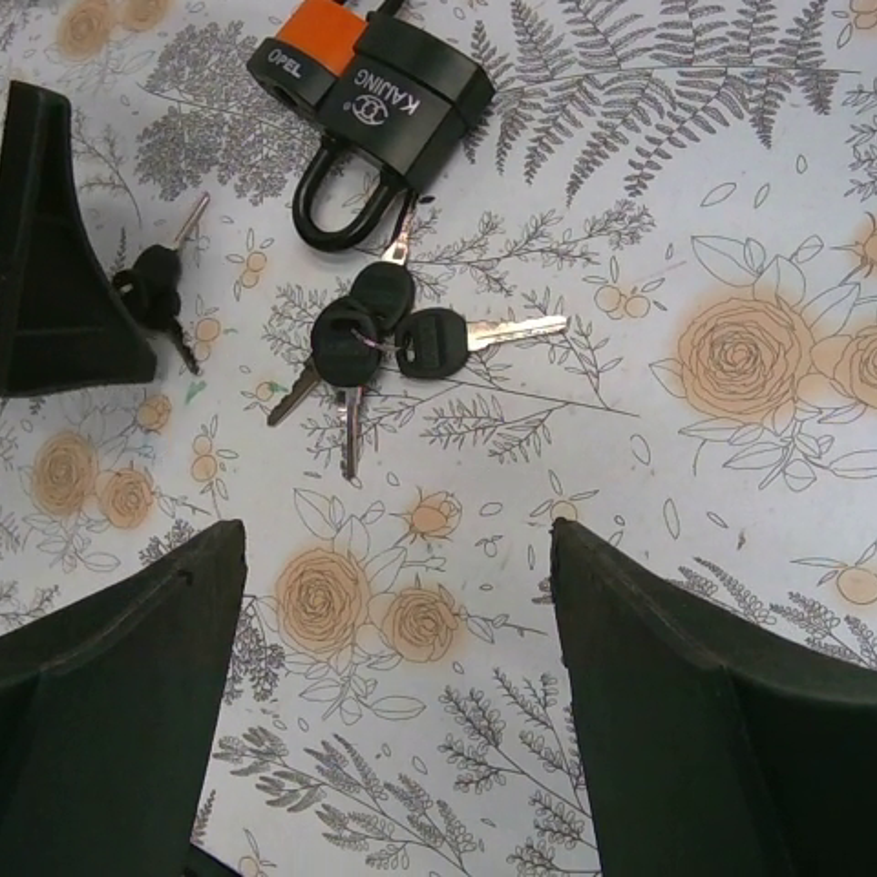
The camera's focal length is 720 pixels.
Prompt: If pixels are streamed from the bottom row upward, does the black padlock at pixel <408, 95> arrive after the black-headed key at pixel <348, 355>?
Response: Yes

Prompt: As the camera sees it, are both 'the gripper isn't right of the orange-bodied padlock at pixel <298, 63>' and 'the orange-bodied padlock at pixel <298, 63> isn't left of the gripper' true?
Response: No

